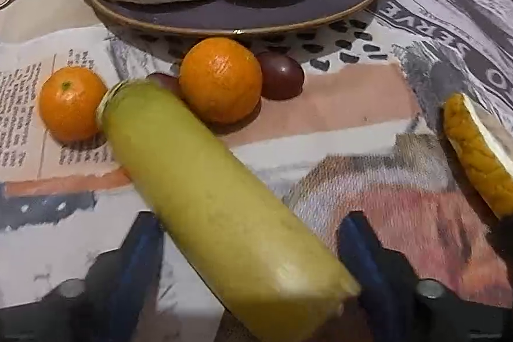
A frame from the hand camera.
Which vertical rule-of-thirds line is the peeled pomelo wedge located at [508, 179] farther from: left or right?
Answer:
left
Reading the objects left to right like words in a sentence, does the peeled pomelo wedge located at [508, 179] come after or before the long yellow-green cut stalk located at [263, 262]?
Answer:
after
